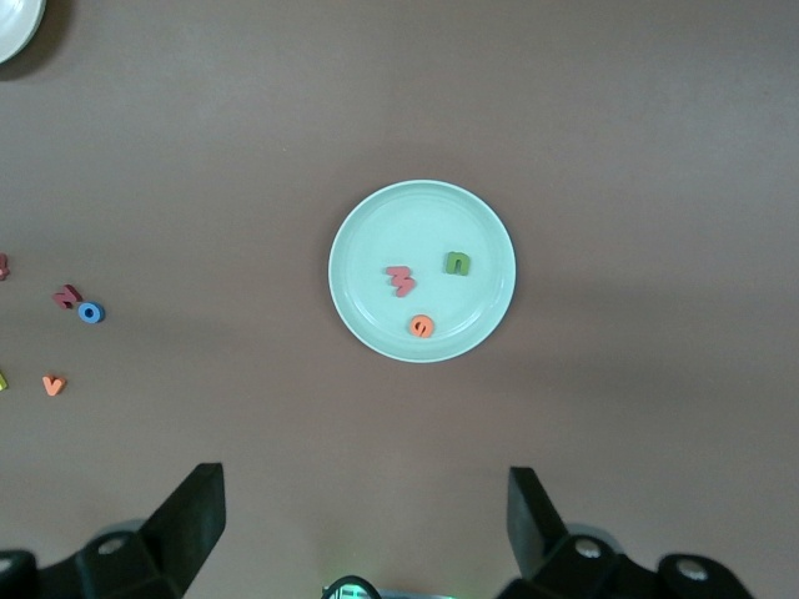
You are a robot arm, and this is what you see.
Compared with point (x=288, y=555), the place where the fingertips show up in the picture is higher.
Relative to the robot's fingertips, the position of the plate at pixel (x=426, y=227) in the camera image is higher.
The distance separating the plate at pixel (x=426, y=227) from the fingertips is 15.1 in.
